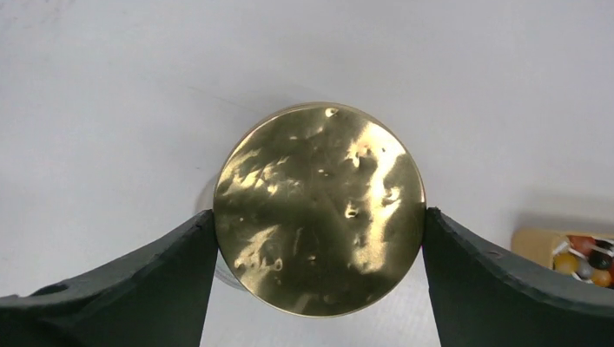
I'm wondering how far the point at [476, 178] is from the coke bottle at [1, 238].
I don't see any coke bottle in this image.
What's the extra depth of the point at [606, 107] beyond the point at [70, 320]?
21.8 cm.
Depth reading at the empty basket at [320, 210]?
I don't see any empty basket in this image.
Tell me which of the point at [280, 135] and the point at [370, 13] sits nearer to the lens.
The point at [280, 135].
Give a pixel on the round gold lid, and its distance along the optical axis in centimetres.
[320, 208], 13.8 cm
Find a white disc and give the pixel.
I can't tell, because I don't see any white disc.
